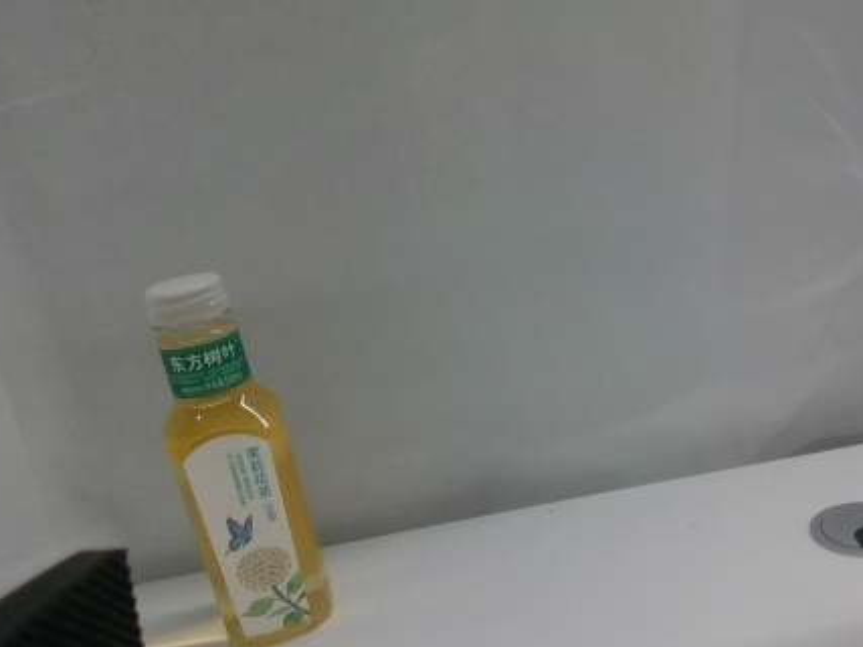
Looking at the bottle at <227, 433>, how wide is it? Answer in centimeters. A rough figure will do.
Approx. 6 centimeters.
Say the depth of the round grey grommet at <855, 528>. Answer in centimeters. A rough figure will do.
Approx. 53 centimeters.
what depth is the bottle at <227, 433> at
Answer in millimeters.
Approx. 485 millimeters.
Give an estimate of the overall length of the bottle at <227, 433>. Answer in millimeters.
Approx. 214 millimeters.
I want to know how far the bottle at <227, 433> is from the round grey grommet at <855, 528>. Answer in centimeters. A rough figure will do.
Approx. 36 centimeters.
